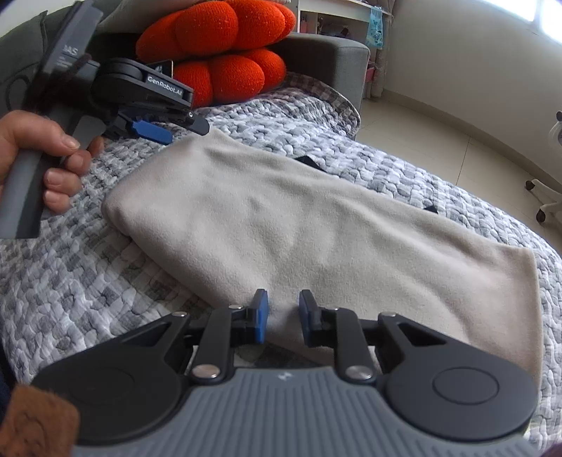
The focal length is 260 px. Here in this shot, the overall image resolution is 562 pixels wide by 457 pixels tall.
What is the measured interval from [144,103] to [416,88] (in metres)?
2.047

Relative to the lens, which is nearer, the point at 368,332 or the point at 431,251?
the point at 368,332

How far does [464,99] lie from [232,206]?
6.584 ft

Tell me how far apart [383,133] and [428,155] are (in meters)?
0.293

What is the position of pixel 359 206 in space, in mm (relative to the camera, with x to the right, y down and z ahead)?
(67, -23, 218)

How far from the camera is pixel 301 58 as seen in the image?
1.765ft

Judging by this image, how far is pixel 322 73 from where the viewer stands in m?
0.532

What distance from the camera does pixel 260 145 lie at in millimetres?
319

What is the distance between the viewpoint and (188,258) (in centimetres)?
17.7

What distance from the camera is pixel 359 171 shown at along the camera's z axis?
0.981ft

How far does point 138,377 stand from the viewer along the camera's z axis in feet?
0.161

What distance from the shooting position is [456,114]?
57.75 inches

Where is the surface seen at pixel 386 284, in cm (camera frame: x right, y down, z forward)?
(7.2, 3.5, 16.8)

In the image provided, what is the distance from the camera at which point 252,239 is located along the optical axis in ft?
0.637

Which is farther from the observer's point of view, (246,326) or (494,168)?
(494,168)

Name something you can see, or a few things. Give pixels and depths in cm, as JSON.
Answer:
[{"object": "beige fleece garment", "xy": [281, 218], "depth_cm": 21.1}, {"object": "grey quilt", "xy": [88, 281], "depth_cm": 18.2}]

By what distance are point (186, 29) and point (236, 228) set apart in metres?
0.416

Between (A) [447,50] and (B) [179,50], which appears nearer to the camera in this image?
(B) [179,50]
